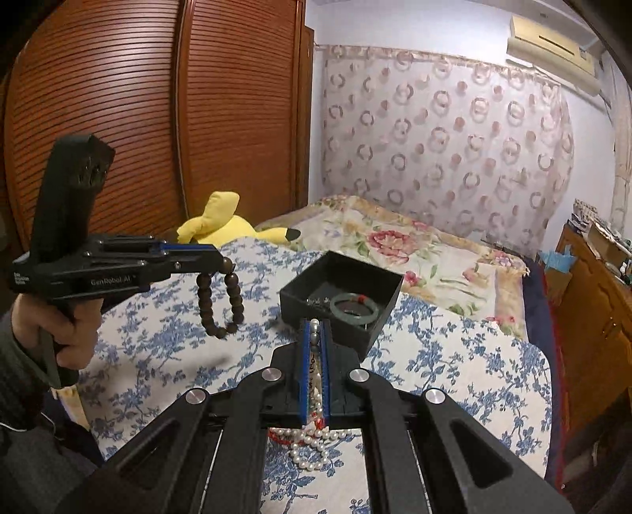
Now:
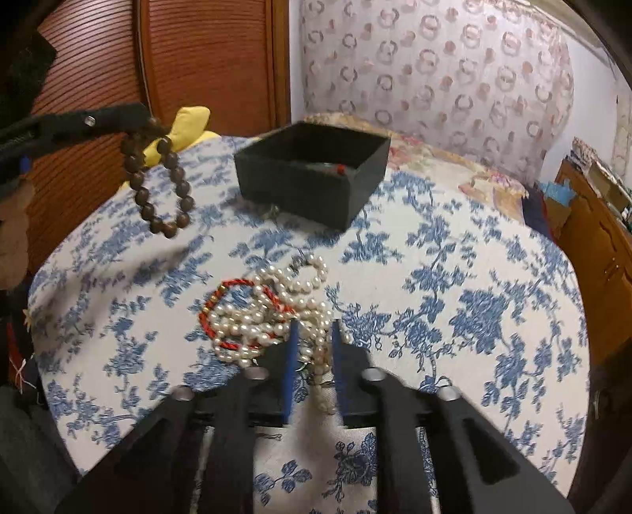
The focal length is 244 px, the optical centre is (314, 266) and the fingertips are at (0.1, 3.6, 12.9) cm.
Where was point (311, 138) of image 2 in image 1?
[339, 267]
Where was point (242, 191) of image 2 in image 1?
[283, 316]
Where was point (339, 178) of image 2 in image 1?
[363, 330]
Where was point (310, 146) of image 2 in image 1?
[337, 273]
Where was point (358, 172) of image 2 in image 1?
[377, 321]
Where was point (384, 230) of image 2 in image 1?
[391, 359]
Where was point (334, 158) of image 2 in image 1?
[357, 288]
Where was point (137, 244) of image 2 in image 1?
[192, 347]
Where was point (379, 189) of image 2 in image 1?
[390, 317]
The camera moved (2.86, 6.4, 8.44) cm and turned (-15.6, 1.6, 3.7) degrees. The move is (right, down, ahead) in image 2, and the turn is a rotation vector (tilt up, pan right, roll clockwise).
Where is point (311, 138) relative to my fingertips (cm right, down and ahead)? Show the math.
In image 1: (339, 267)
Lens distortion: too large to triangulate
Depth ≈ 29.3 cm
Right of the camera ≈ -0.4 cm
Down from the camera ≈ -17.1 cm
From the fingertips = (right, down, depth) - fingertips = (-0.4, -17.1, 29.3) - (0.1, 3.6, 12.9) = (-0.5, -20.7, 16.4) cm
Between the fingers? no
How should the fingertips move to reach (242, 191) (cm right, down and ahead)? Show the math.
In image 1: (283, 316)
Lens distortion: too large to triangulate
Depth ≈ 25.2 cm
Right of the camera ≈ -8.0 cm
Down from the camera ≈ -8.3 cm
From the fingertips = (right, down, depth) - fingertips = (-8.0, -8.3, 25.2) - (0.1, 3.6, 12.9) = (-8.1, -11.9, 12.3) cm
Between the fingers? no
